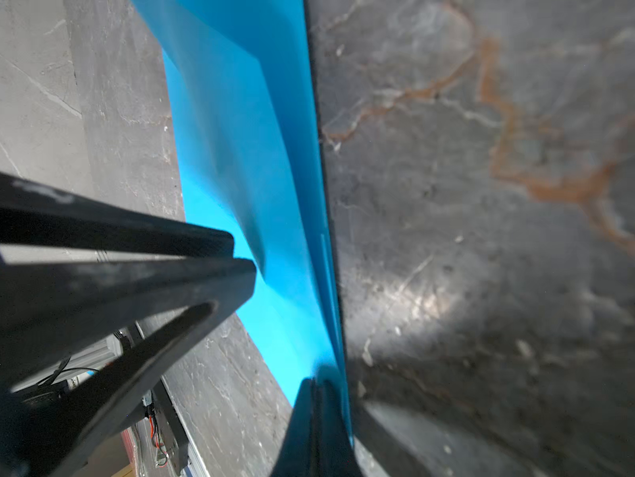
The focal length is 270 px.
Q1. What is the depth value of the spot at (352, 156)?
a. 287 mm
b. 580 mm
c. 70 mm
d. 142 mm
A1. c. 70 mm

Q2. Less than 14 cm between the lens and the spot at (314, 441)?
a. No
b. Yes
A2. b. Yes

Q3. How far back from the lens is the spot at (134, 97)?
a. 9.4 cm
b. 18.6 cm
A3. b. 18.6 cm

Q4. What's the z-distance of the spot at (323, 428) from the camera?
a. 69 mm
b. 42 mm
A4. a. 69 mm

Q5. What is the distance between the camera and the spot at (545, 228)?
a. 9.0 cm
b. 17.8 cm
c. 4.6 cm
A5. c. 4.6 cm

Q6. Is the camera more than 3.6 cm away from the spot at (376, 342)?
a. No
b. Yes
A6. b. Yes

